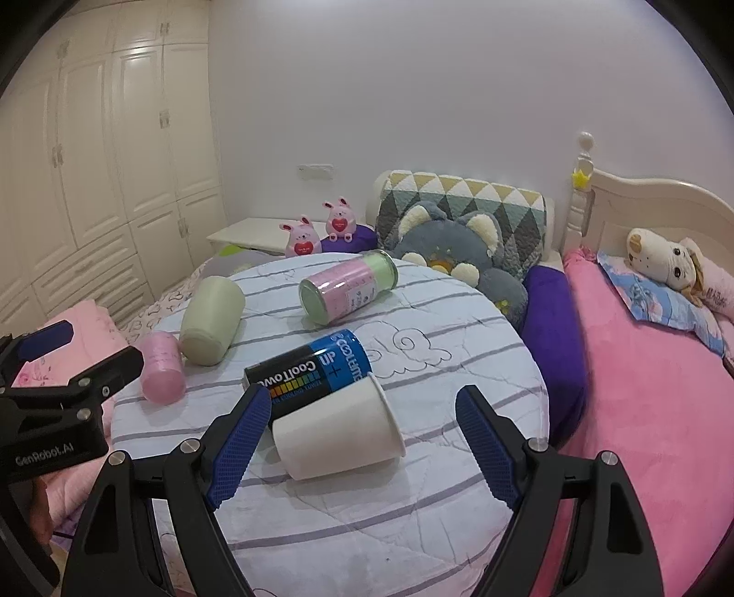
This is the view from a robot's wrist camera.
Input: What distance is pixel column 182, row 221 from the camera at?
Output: roughly 1.596 m
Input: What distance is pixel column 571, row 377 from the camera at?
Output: roughly 0.447 m
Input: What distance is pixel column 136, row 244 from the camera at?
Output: roughly 1.331 m
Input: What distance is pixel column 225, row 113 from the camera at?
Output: roughly 1.370 m
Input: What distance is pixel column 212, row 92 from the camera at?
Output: roughly 1.300 m
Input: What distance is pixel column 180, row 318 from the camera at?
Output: roughly 0.393 m
